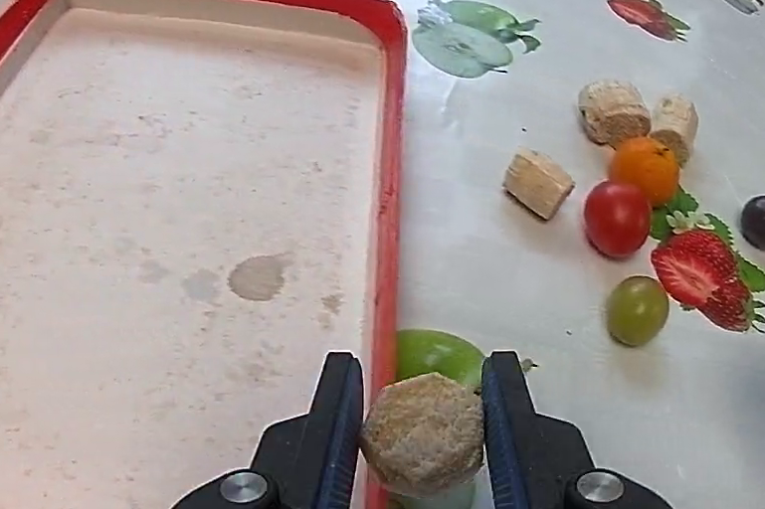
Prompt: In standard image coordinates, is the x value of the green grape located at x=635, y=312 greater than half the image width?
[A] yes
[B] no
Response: [A] yes

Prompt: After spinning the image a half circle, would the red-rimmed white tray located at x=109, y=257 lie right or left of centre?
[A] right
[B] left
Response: [A] right

